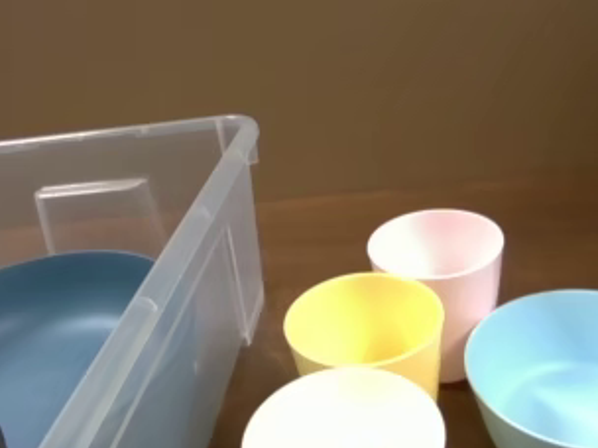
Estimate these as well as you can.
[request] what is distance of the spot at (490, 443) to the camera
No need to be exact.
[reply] 0.33 meters
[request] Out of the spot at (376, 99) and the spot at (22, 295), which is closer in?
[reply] the spot at (22, 295)
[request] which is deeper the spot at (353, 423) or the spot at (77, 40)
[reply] the spot at (77, 40)
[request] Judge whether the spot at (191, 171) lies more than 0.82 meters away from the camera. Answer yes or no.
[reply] no
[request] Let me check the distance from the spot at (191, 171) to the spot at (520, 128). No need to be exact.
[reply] 0.31 meters
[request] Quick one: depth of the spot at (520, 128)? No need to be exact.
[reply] 0.58 meters
